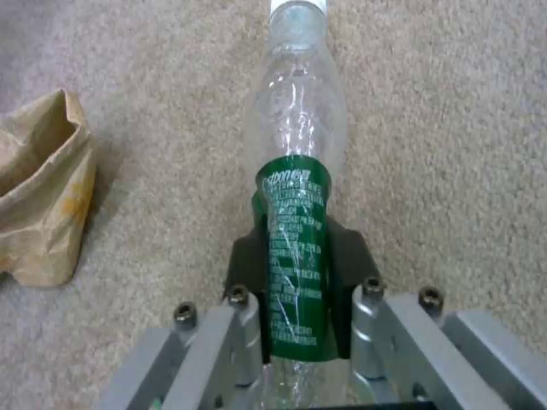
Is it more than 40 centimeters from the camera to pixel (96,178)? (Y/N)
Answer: N.
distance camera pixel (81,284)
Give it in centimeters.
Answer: 17.3 centimeters.
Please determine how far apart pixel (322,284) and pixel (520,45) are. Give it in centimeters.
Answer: 16.8 centimeters.
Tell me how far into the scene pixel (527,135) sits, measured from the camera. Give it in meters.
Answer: 0.152 meters.
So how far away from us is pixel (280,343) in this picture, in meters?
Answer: 0.101 meters.
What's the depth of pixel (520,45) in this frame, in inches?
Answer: 6.5 inches.
